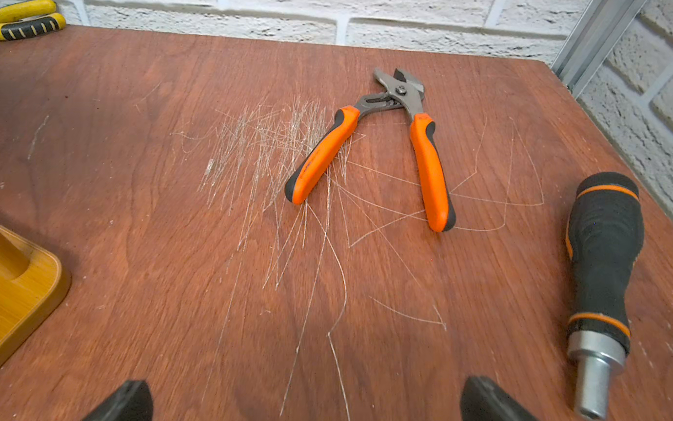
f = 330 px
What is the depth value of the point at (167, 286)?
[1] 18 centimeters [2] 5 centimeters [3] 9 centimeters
1
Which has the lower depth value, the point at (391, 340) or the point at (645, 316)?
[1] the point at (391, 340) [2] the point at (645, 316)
1
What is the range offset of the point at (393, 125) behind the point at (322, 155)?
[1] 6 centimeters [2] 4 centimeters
1
